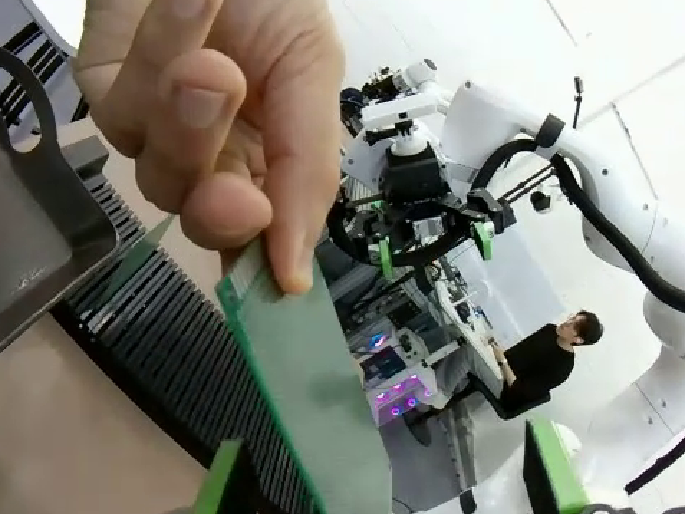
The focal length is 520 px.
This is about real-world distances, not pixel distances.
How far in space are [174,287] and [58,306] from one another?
160mm

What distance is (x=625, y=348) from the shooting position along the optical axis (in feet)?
10.732

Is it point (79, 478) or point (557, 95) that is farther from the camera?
point (557, 95)

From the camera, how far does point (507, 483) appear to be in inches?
29.72

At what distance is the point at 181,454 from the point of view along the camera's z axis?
1.421 feet

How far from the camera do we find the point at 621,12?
10.989 feet

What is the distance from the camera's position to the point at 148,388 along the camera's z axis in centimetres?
42.4

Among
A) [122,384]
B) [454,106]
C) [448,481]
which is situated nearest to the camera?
[122,384]

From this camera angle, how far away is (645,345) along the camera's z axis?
3149mm

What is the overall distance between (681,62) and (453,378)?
316.7cm

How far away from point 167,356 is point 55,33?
0.538 metres

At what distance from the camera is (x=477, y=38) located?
353.7 centimetres

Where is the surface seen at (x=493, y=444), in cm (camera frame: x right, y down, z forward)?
(114.5, 142.3, 367.8)

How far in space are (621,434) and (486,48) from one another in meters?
3.496

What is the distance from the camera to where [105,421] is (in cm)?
38.3

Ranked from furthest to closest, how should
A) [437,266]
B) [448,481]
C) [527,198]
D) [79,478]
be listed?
1. [448,481]
2. [527,198]
3. [437,266]
4. [79,478]

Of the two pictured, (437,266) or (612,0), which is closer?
(437,266)

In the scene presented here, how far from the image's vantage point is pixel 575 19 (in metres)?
3.435

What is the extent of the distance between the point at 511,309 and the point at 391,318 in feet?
2.034

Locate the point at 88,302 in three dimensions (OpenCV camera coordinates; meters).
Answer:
(-0.223, 0.036, 0.419)

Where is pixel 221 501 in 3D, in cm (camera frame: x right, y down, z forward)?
(-3.0, 5.9, 11.5)

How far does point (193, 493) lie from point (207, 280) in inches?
11.40

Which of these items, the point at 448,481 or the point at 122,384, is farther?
the point at 448,481
